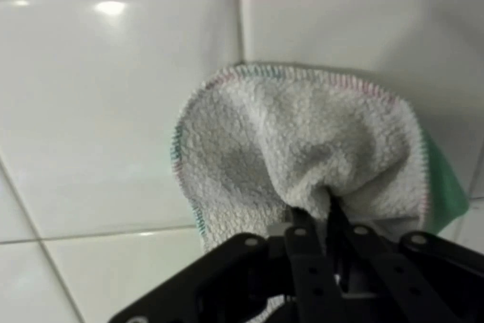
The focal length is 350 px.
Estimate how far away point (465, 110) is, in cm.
15.3
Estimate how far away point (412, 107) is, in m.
0.15
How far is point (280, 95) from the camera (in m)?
0.14
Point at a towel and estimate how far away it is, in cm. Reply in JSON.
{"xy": [295, 136], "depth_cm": 14.0}
